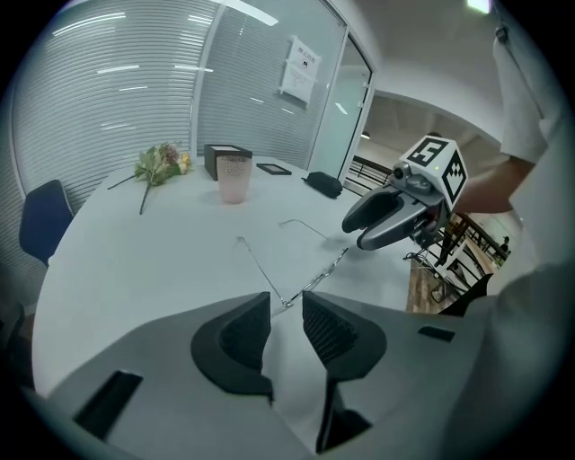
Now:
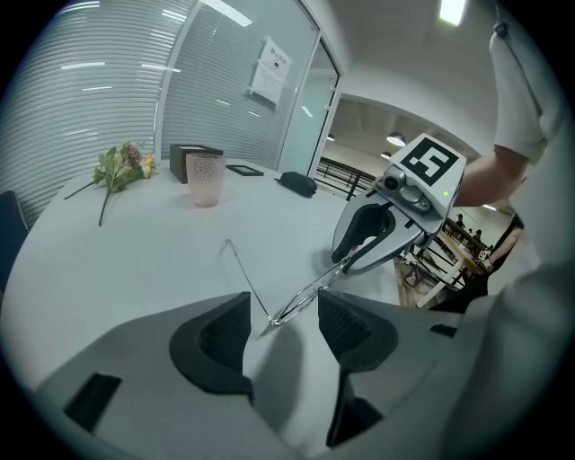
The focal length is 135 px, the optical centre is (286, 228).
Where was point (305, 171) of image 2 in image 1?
[336, 170]
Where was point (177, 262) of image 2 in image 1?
[204, 250]
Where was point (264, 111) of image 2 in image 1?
[296, 110]
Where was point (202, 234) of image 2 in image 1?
[228, 228]
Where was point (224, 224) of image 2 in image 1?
[248, 220]
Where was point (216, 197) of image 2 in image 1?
[243, 195]
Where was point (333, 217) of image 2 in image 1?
hidden
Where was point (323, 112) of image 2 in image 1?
[357, 110]
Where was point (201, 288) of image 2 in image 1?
[220, 273]
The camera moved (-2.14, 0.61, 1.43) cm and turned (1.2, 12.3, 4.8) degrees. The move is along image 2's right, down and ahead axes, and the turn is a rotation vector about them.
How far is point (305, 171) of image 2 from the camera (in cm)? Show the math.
Match in image 1: (336, 170)
Lens distortion: small
Corrected for the turn = (336, 170) rotated by (-1.2, -12.3, -4.8) degrees = (300, 174)
Parallax in x = 300 - 305 = -5 px, too small to triangulate
Depth by eye ≈ 214.5 cm
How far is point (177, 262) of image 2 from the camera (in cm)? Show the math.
Match in image 1: (204, 250)
Lens distortion: too large to triangulate
Depth by eye ≈ 13.3 cm
